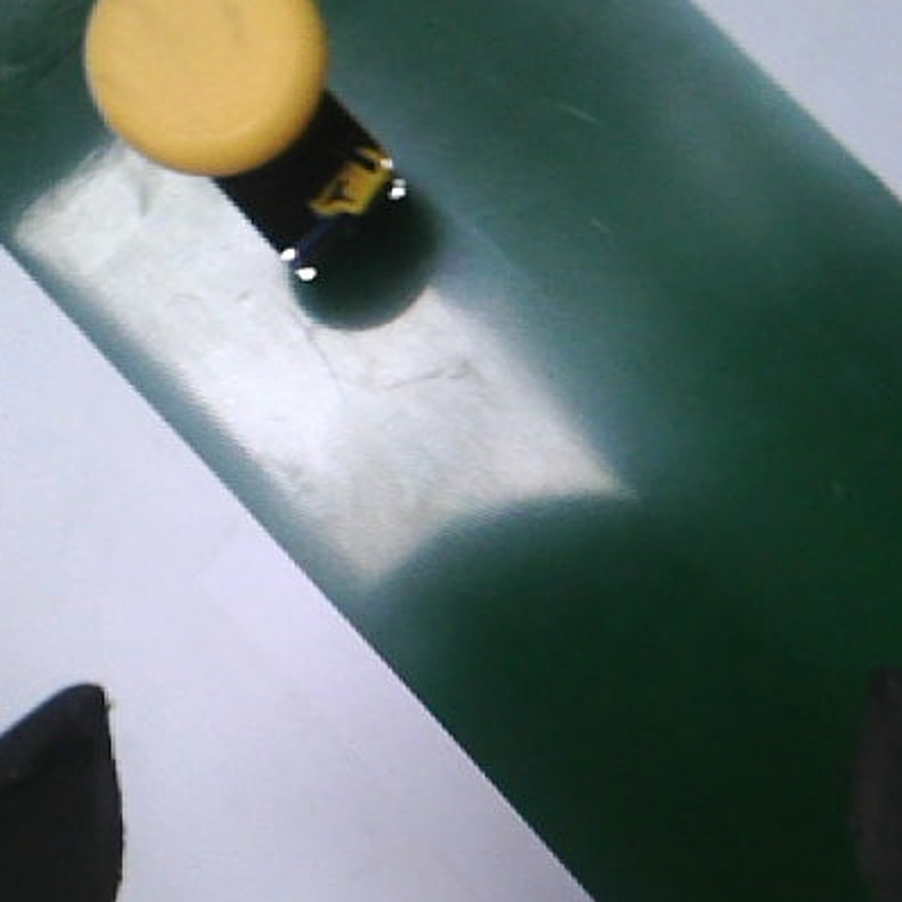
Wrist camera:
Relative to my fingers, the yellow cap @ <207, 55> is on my left.
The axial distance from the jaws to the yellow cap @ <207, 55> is 4 centimeters.
